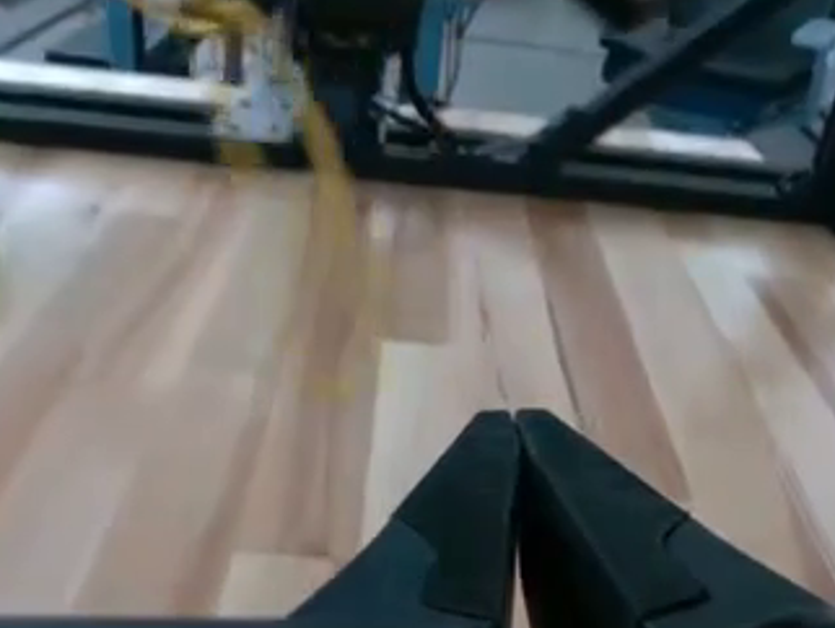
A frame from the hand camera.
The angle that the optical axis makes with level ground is 31°.
